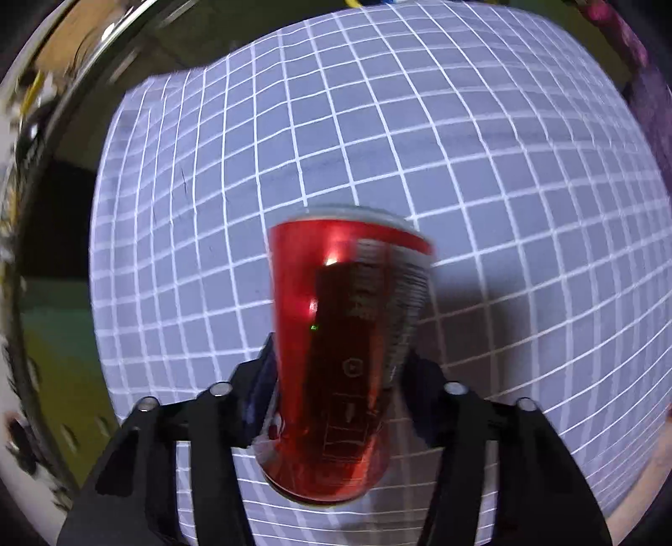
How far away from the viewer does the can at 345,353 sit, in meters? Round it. The estimated depth of the can at 345,353 from the camera is 0.07 m.
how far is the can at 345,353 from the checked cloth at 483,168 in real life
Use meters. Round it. The checked cloth at 483,168 and the can at 345,353 are 0.12 m apart.
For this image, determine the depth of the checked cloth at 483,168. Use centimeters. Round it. Seen from the camera, the checked cloth at 483,168 lies at a depth of 12 cm.
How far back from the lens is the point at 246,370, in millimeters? The depth of the point at 246,370 is 86 mm.
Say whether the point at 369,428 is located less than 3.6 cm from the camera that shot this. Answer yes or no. no
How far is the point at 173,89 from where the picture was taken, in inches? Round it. The point at 173,89 is at a depth of 7 in.
